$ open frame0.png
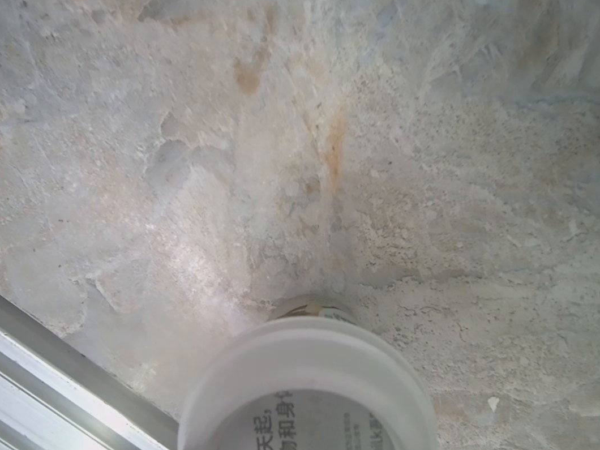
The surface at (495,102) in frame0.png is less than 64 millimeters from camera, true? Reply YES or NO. NO.
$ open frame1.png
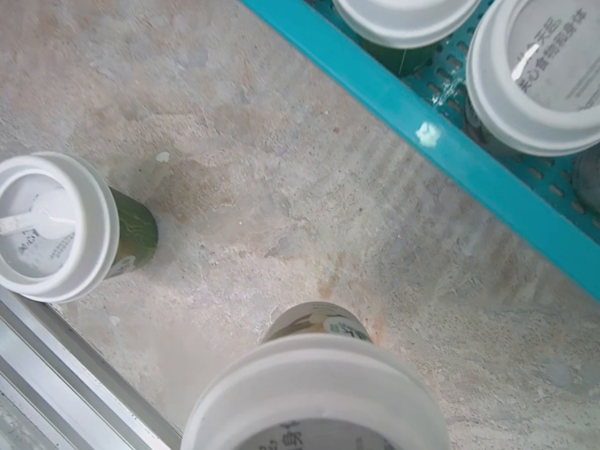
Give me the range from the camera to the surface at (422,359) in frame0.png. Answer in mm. Approximately 166 millimeters.
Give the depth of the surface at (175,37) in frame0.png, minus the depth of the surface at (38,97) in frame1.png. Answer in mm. -134 millimeters.
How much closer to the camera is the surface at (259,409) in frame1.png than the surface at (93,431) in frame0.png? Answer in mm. 107 millimeters.
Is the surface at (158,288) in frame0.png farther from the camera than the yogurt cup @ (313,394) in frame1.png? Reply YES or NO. YES.
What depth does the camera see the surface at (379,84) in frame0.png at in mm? Approximately 154 millimeters.
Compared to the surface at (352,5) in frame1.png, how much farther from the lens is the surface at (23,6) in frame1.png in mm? Approximately 127 millimeters.
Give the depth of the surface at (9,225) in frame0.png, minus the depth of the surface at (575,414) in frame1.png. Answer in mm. -42 millimeters.
